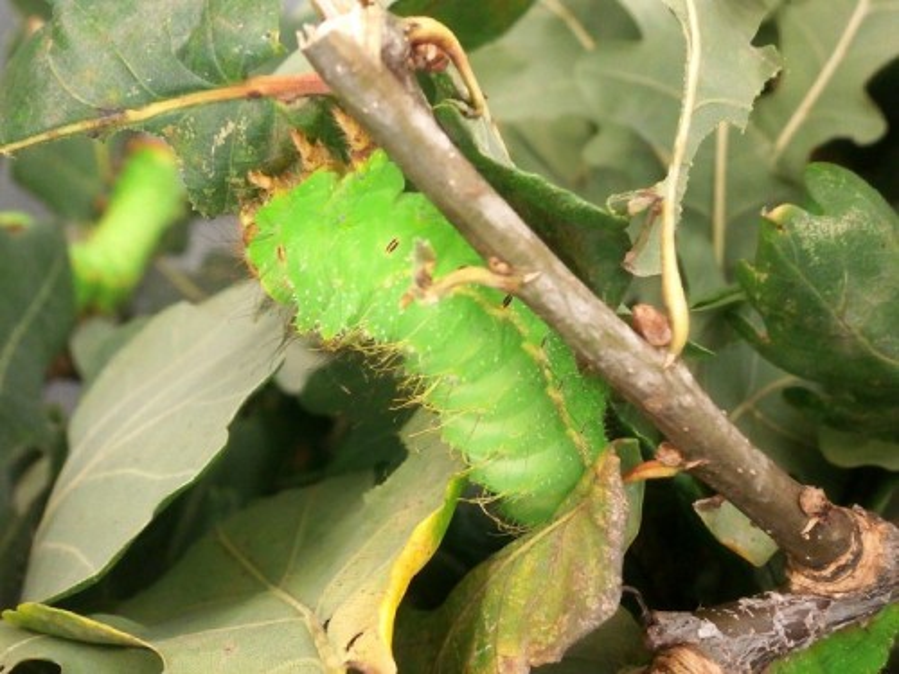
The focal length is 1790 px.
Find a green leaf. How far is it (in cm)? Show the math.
Position in the image: (148, 432)
Endpoints: (29, 597), (252, 288)
Span in pixels = sqrt((252 - 29)**2 + (597 - 288)**2) = 381 px
Real span ~ 5.5 cm
Depth = focal length * real span / span in pixels = 1790 * 5.5 / 381 = 25.8 cm
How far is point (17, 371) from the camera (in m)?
0.297
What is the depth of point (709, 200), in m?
0.285
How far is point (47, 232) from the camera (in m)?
0.316
